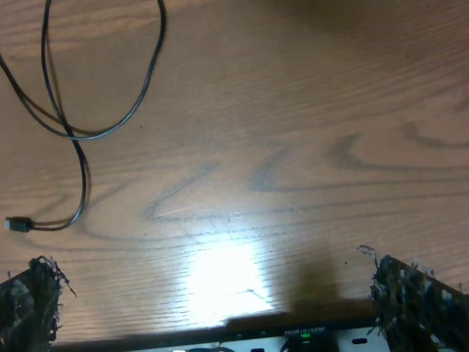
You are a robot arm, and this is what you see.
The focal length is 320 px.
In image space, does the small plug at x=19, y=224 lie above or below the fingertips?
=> above
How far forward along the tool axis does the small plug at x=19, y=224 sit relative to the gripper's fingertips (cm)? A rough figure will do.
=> 28
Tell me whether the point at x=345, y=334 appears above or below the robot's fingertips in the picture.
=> below
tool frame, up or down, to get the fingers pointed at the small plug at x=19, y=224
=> down
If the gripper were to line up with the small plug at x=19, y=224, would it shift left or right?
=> left
